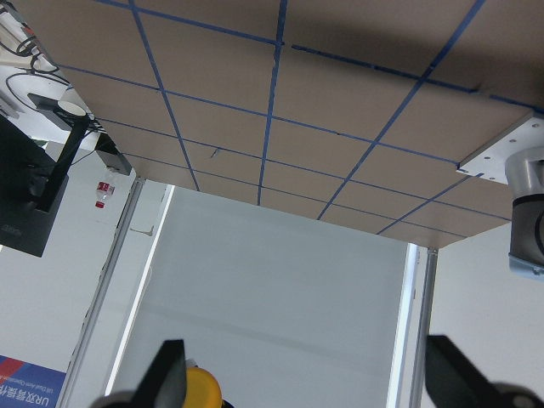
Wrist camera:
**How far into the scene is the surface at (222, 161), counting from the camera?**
119.5 centimetres.

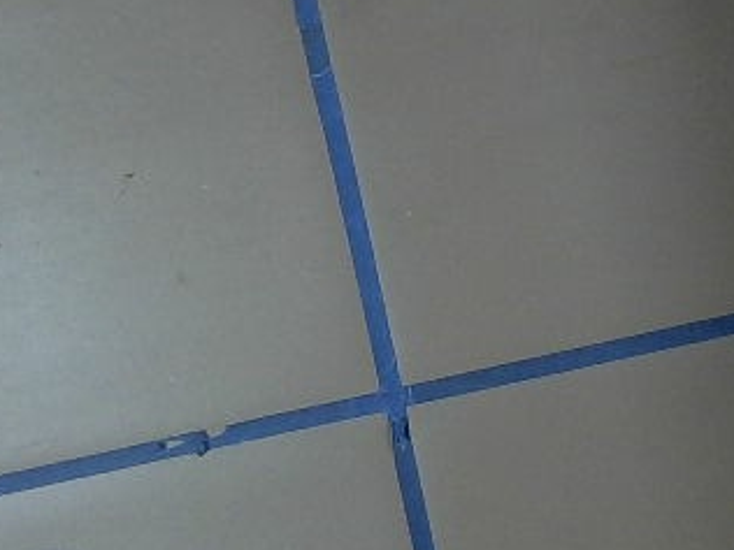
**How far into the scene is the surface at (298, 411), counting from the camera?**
51.2 centimetres.

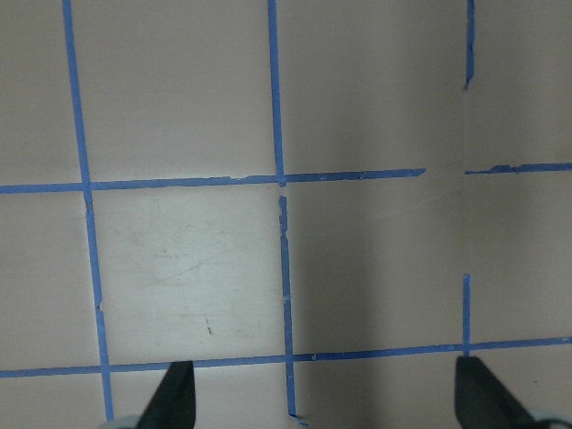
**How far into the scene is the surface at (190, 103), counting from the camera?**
52.1 centimetres.

